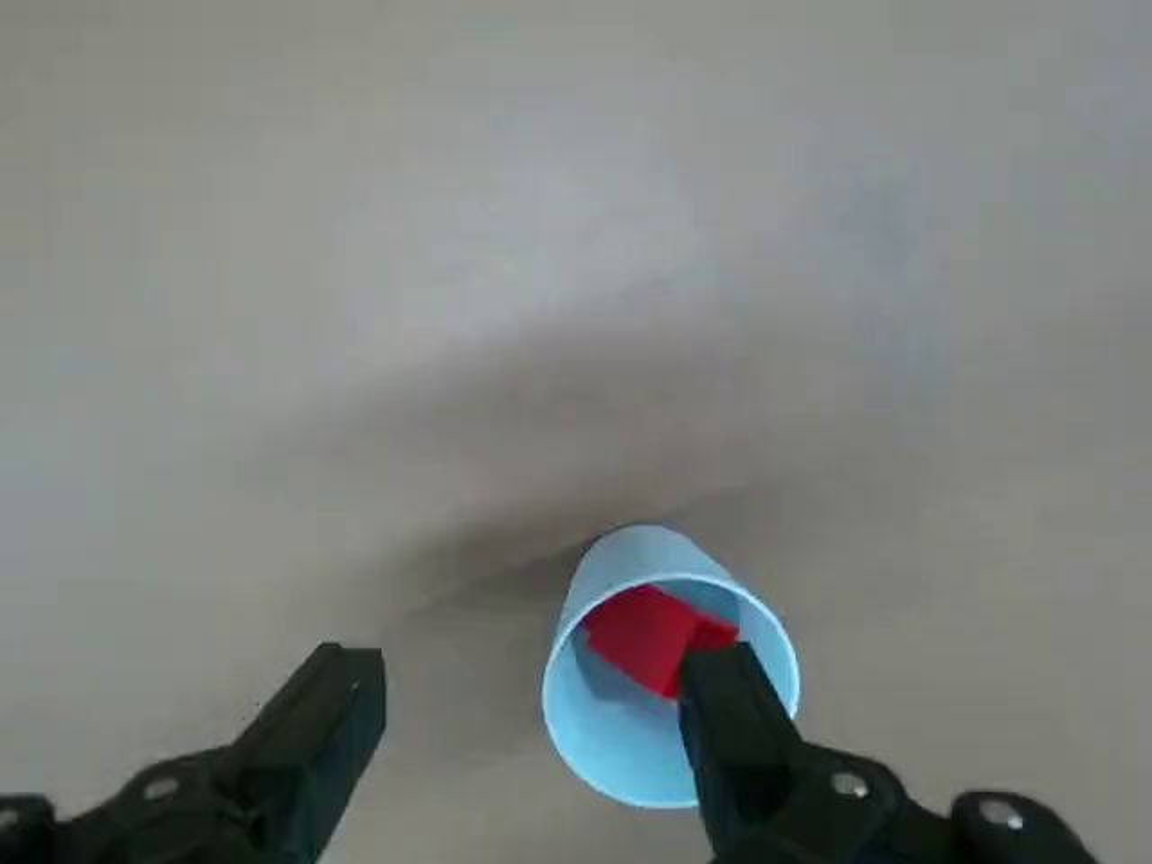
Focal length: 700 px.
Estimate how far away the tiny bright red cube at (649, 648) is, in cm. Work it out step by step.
Physical span ≈ 3.1 cm
Edges: (634, 680), (676, 597)
Apparent span = √((676 - 634)² + (680 - 597)²) = 93 px
Depth = focal length · physical span / apparent span = 700 · 3.1 / 93 = 23.3 cm
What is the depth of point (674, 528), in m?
0.283
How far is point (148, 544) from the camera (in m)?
0.275
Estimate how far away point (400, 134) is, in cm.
25.3
